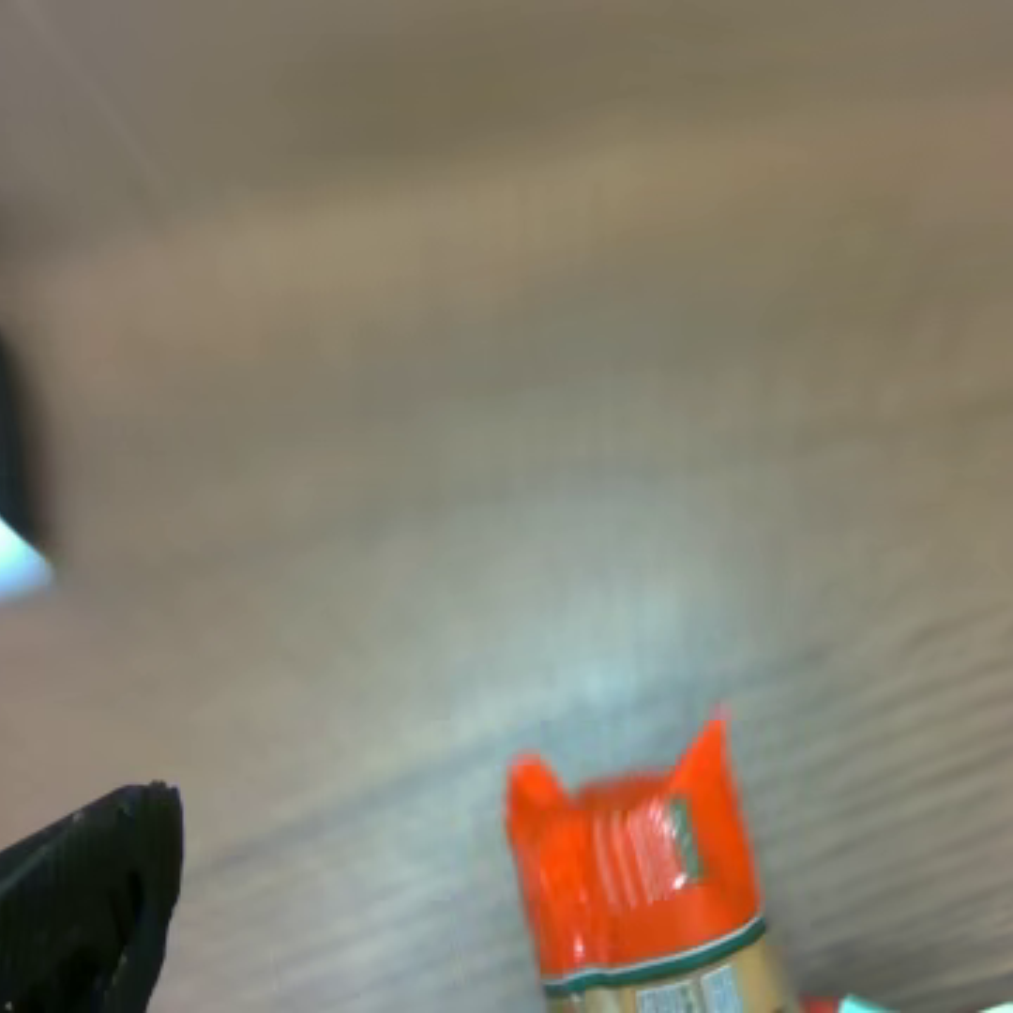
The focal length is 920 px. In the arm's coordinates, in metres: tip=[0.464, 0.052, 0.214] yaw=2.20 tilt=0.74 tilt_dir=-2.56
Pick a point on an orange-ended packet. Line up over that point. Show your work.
Orange-ended packet: pixel (634, 856)
Where the gripper would land: (595, 808)
Gap right in the picture ≈ 0.011 m
Gap up in the picture ≈ -0.013 m
Picture right, in the arm's axes = (cos(yaw), sin(yaw)) = (cos(2.20), sin(2.20)) = (-0.589, 0.808)
Picture up, in the arm's axes = (-sin(yaw), cos(yaw)) = (-0.808, -0.589)
Move = gap right · picture right + gap up · picture up = 0.011 · (-0.589, 0.808) + (-0.013) · (-0.808, -0.589) = (0.004, 0.017) m
Target = tip + move = (0.464, 0.052) + (0.004, 0.017) = (0.468, 0.069) m
Distance to move = √(0.004² + 0.017²) = 0.017 m
Lined up before the move (within 0.02 m)? 0.017 < 0.02, so yes
